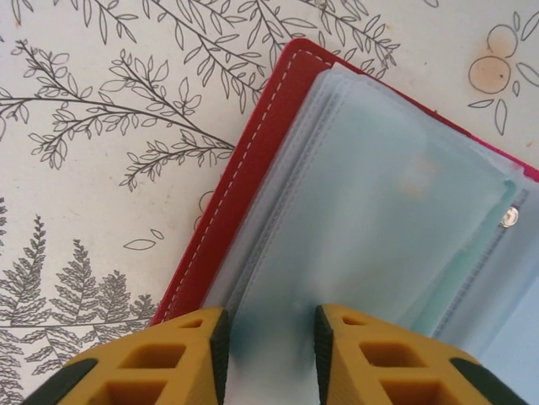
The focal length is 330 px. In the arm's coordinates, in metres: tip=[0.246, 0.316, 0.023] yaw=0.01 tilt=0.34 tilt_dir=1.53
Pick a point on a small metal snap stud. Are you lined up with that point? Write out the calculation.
Small metal snap stud: at (508, 217)
Spot straight below the gripper: (272, 320)
Gap right in the image ≈ 0.074 m
Gap up in the image ≈ 0.028 m
Image right, in the arm's axes = (cos(yaw), sin(yaw)) = (cos(0.01), sin(0.01)) = (1.000, 0.010)
Image up, in the arm's axes = (-sin(yaw), cos(yaw)) = (-0.010, 1.000)
Move = gap right · image right + gap up · image up = 0.074 · (1.000, 0.010) + 0.028 · (-0.010, 1.000) = (0.074, 0.029) m
Goal = tip + move = (0.246, 0.316) + (0.074, 0.029) = (0.320, 0.345) m
Length of the move = √(0.074² + 0.029²) = 0.079 m
Lined up (within 0.02 m)? 0.079 ≥ 0.02, so no
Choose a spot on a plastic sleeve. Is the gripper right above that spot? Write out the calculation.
Plastic sleeve: at (370, 211)
Spot straight below the gripper: (272, 320)
Gap right in the image ≈ 0.027 m
Gap up in the image ≈ 0.032 m
Image right, in the arm's axes = (cos(yaw), sin(yaw)) = (cos(0.01), sin(0.01)) = (1.000, 0.010)
Image up, in the arm's axes = (-sin(yaw), cos(yaw)) = (-0.010, 1.000)
Move = gap right · image right + gap up · image up = 0.027 · (1.000, 0.010) + 0.032 · (-0.010, 1.000) = (0.027, 0.032) m
Goal = tip + move = (0.246, 0.316) + (0.027, 0.032) = (0.273, 0.348) m
Length of the move = √(0.027² + 0.032²) = 0.042 m
Lined up (within 0.02 m)? 0.042 ≥ 0.02, so no
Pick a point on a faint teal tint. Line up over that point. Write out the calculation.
Faint teal tint: at (455, 278)
Spot straight below the gripper: (272, 320)
Gap right in the image ≈ 0.058 m
Gap up in the image ≈ 0.008 m
Image right, in the arm's axes = (cos(yaw), sin(yaw)) = (cos(0.01), sin(0.01)) = (1.000, 0.010)
Image up, in the arm's axes = (-sin(yaw), cos(yaw)) = (-0.010, 1.000)
Move = gap right · image right + gap up · image up = 0.058 · (1.000, 0.010) + 0.008 · (-0.010, 1.000) = (0.058, 0.009) m
Goal = tip + move = (0.246, 0.316) + (0.058, 0.009) = (0.304, 0.325) m
Length of the move = √(0.058² + 0.009²) = 0.059 m
Lined up before the move (within 0.02 m)? 0.059 ≥ 0.02, so no
